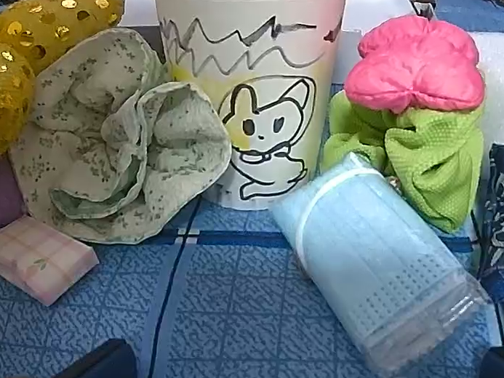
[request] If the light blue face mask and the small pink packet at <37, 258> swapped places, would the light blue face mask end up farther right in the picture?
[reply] No
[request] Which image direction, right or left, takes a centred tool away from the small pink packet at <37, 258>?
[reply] Right
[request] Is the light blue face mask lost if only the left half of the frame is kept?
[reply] Yes
